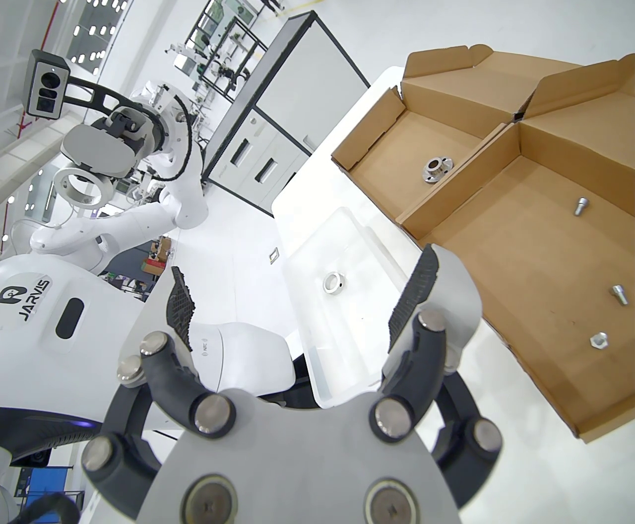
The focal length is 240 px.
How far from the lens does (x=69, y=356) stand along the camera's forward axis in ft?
1.029

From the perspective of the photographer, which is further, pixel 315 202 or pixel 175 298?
pixel 315 202

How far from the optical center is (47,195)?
15.391 feet

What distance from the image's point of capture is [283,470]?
4.9 centimetres

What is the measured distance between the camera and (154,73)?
4844 mm

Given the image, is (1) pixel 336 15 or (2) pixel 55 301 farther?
(1) pixel 336 15

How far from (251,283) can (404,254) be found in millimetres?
2054

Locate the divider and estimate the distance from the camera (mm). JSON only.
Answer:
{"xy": [486, 149], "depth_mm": 326}

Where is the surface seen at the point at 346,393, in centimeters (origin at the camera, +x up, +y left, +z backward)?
(-24.1, -7.5, -40.5)

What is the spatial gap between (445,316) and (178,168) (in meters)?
0.429

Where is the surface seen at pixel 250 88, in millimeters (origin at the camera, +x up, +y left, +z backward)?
(688, 214, -963)

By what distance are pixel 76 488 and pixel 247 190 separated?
15.640 ft

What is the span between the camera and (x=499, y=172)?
1.172 feet

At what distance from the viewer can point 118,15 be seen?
4061 millimetres

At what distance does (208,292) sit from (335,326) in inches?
118.48

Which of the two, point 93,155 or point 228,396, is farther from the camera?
point 93,155

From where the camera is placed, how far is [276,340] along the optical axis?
0.612m

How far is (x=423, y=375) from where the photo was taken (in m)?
0.061
